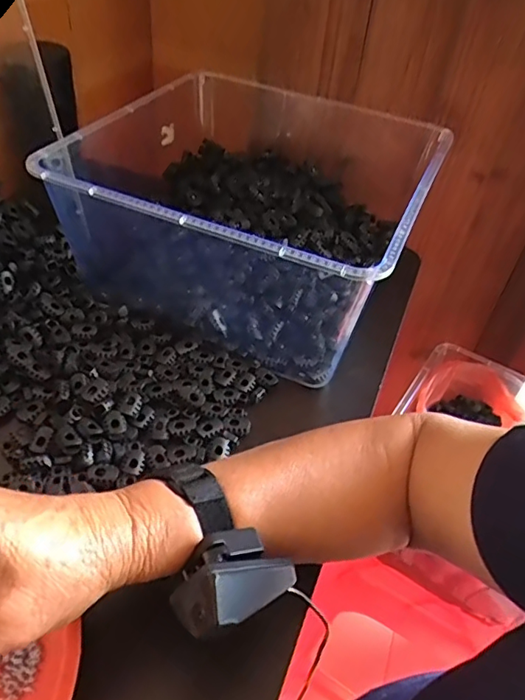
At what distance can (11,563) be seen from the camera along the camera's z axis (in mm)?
230

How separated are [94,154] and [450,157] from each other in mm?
507

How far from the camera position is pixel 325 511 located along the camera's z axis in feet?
1.084

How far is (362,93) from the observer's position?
603mm

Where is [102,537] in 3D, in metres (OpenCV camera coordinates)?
(-0.077, 0.090, 0.263)

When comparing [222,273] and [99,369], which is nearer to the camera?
[99,369]

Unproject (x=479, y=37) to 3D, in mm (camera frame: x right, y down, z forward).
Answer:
(221, -318, 556)

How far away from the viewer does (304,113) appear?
604 millimetres

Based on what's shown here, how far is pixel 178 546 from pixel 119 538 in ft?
0.103

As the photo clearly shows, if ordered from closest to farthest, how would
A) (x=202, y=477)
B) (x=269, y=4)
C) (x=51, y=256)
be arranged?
(x=202, y=477)
(x=51, y=256)
(x=269, y=4)

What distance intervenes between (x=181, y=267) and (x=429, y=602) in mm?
478

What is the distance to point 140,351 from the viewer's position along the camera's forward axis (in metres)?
0.489

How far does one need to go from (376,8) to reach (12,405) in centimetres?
50.8

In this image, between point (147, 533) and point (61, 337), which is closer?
point (147, 533)

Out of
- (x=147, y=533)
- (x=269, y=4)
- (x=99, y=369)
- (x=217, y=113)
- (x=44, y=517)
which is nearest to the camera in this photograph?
(x=44, y=517)

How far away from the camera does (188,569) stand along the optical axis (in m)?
0.284

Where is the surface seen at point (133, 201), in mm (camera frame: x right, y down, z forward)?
(-95, -109, 400)

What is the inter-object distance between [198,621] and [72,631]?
94 millimetres

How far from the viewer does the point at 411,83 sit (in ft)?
1.931

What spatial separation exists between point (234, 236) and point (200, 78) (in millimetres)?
313

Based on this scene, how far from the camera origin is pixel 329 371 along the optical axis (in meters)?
0.485

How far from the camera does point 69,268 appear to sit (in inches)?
19.85

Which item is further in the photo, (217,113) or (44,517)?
(217,113)
